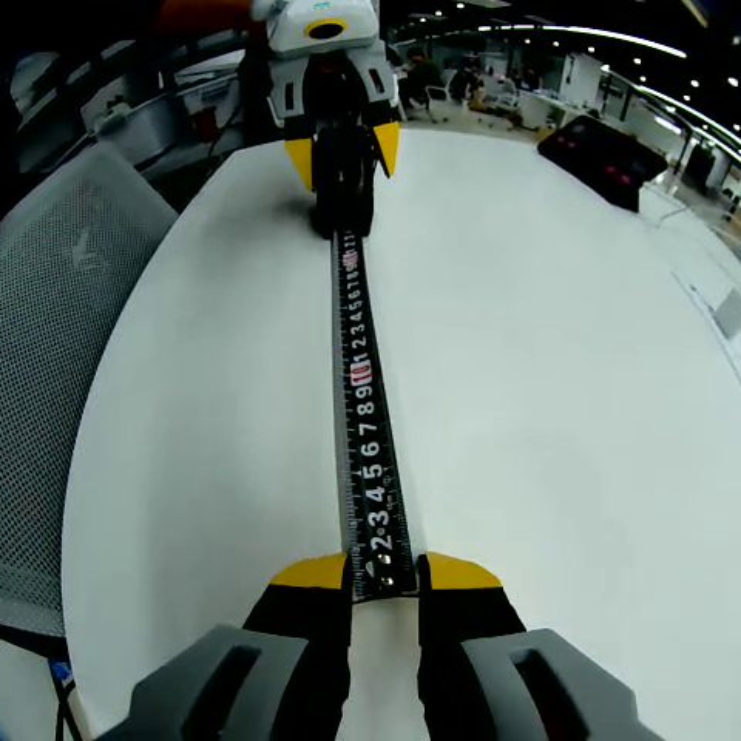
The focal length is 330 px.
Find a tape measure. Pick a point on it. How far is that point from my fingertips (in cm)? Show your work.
Where the fingertips would meet: at (395, 542), depth ≈ 12.5 cm
Tape measure: at (377, 541), depth ≈ 11.6 cm
Ahead = object depth - fingertip depth = 11.6 - 12.5 = -0.9 cm
Right of the fingertips ≈ -0.7 cm
Down from the fingertips ≈ -0.5 cm
Total distance = √(ahead² + right² + down²) = √((-0.9)² + (-0.7)² + (-0.5)²) = 1.2 cm
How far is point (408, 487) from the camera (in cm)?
14.1
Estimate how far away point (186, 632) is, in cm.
9.8
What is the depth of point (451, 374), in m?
0.173
